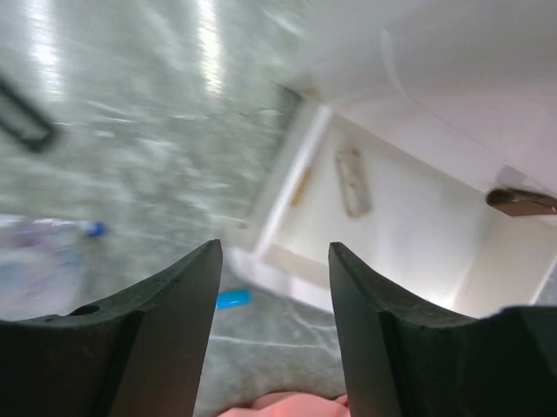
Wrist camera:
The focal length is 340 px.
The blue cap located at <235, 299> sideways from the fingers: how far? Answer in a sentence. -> Taken left-right from the claw, the blue cap located at <235, 299> is located 1.4 inches to the left.
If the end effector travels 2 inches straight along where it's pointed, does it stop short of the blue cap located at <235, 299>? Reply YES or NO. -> NO
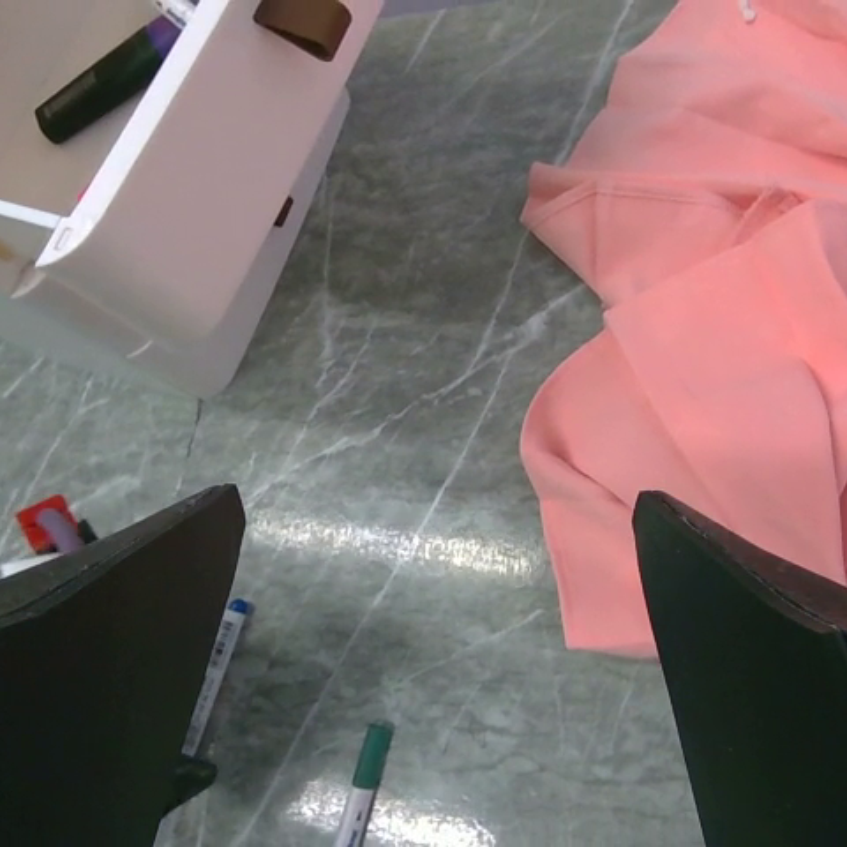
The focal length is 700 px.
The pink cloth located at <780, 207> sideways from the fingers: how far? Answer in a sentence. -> Taken left-right from the claw, the pink cloth located at <780, 207> is located 6.7 inches to the right.
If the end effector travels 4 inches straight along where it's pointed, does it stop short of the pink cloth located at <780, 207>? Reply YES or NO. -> YES
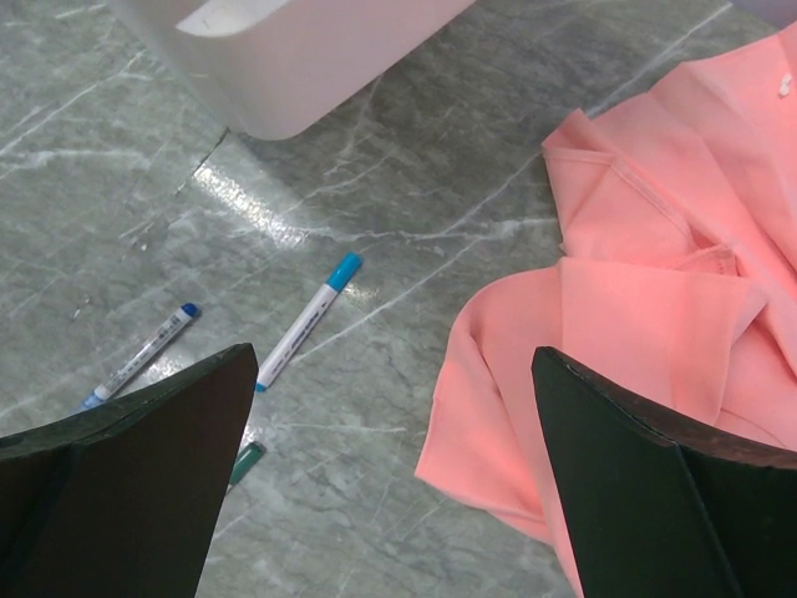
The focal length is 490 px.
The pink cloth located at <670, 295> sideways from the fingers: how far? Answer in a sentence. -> Taken left-right from the claw, the pink cloth located at <670, 295> is located 7.0 inches to the right.
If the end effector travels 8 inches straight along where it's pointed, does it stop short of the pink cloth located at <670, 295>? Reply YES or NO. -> NO
